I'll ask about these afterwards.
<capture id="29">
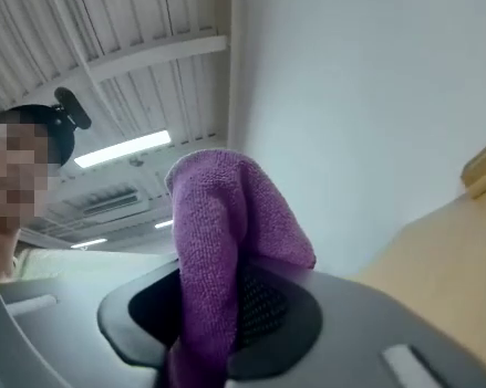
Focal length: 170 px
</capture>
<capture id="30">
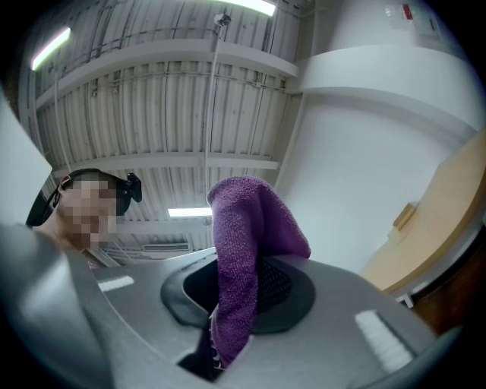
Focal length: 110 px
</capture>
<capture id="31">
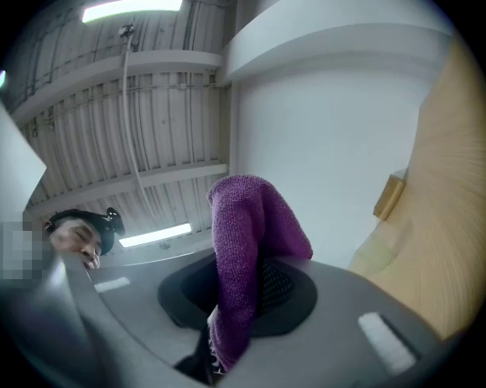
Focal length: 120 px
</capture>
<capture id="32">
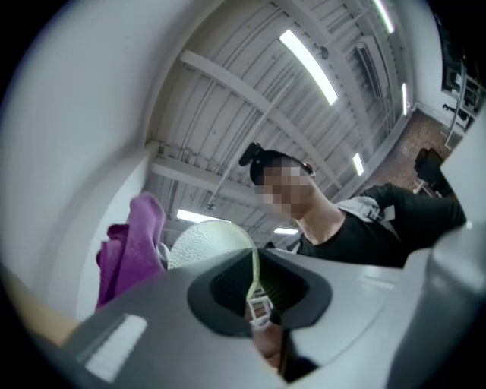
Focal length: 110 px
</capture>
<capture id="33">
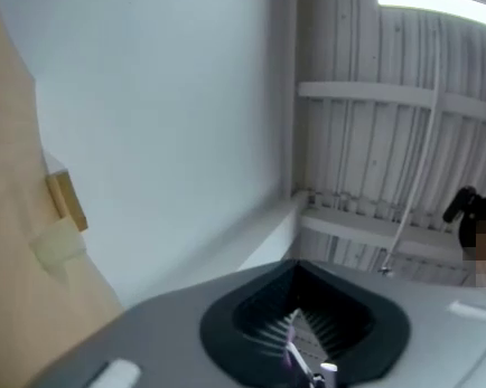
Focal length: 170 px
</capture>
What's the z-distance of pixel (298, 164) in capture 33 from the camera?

Its depth is about 1834mm.

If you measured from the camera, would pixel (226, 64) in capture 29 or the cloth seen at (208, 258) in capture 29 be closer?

Going with the cloth seen at (208, 258) in capture 29.

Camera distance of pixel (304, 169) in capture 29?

Somewhere near 1244mm.

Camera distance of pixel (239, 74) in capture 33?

Roughly 1029mm from the viewpoint.

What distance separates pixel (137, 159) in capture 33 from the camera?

Looks like 771mm.

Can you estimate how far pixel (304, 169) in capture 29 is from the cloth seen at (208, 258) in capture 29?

roughly 1284mm

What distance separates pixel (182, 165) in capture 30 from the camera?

About 1526mm from the camera.

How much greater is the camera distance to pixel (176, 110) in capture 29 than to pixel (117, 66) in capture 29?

Just about 959mm.

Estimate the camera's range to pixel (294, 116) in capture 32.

Maybe 1684mm.

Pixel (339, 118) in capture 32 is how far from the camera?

I'd estimate 1819mm.

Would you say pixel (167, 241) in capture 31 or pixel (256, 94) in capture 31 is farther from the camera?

Looks like pixel (167, 241) in capture 31.

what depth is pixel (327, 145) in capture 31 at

The camera is 656mm from pixel (327, 145) in capture 31.

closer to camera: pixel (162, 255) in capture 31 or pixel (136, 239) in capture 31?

Pixel (136, 239) in capture 31, I think.

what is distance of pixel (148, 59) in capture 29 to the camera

About 982mm from the camera.

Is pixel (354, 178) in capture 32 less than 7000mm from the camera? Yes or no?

Yes

